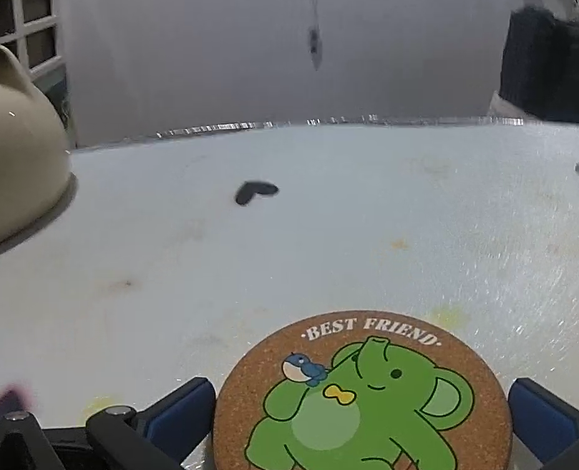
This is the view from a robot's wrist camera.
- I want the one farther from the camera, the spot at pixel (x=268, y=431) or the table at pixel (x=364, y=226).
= table at pixel (x=364, y=226)
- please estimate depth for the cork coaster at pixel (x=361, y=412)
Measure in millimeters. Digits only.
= 122
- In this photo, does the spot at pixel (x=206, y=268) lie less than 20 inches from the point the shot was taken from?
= Yes
